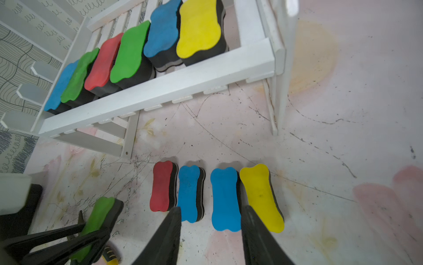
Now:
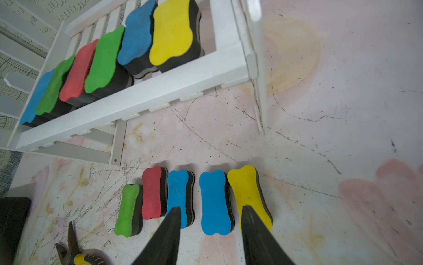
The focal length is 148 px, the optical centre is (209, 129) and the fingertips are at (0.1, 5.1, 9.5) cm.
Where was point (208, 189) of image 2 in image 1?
[220, 185]
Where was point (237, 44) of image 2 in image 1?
[264, 40]
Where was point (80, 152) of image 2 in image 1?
[95, 142]
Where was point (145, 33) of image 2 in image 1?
[172, 27]
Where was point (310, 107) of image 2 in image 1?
[325, 109]
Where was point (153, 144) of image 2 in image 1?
[164, 139]
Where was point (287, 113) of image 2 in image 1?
[301, 115]
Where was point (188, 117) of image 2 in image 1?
[200, 115]
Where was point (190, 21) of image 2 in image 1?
[217, 16]
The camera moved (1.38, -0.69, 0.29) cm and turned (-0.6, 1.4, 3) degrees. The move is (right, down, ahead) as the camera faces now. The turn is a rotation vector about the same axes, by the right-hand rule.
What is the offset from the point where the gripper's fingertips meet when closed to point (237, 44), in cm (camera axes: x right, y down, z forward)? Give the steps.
Same point in image 1: (264, 40)
Lens distortion: small
Without the rotation = (264, 40) rotated by (0.6, -1.4, -3) degrees = (256, 36)
Parallax in x = 256 − 237 = 19 px
Pixels from centre = 256 − 209 = 47 px
Depth = (focal length × move right − pixels from centre × move ahead) ÷ parallax = (148 × 1.38 − 47 × 0.29) ÷ 19 = (204.24 − 13.63) ÷ 19 = 190.61 ÷ 19 = 10.0 cm
Right of the camera ≈ 1.9 cm
Down from the camera ≈ -5.4 cm
From the fingertips = (right, down, depth) − fingertips = (1.9, -5.4, 10.0) − (0.1, 5.1, 9.5) = (1.8, -10.5, 0.5) cm
Between the fingers? no
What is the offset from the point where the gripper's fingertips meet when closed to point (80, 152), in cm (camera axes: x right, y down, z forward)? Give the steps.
Same point in image 1: (95, 142)
Lens distortion: small
Without the rotation = (95, 142) rotated by (0.6, -1.4, -3) degrees = (90, 147)
Parallax in x = 90 − 80 = 10 px
Pixels from centre = 90 − 209 = -119 px
Depth = (focal length × move right − pixels from centre × move ahead) ÷ parallax = (148 × 1.38 − (-119) × 0.29) ÷ 10 = (204.24 − (-34.51)) ÷ 10 = 238.75 ÷ 10 = 23.9 cm
Right of the camera ≈ -20.8 cm
Down from the camera ≈ 3.4 cm
From the fingertips = (right, down, depth) − fingertips = (-20.8, 3.4, 23.9) − (0.1, 5.1, 9.5) = (-20.9, -1.7, 14.4) cm
Between the fingers? no
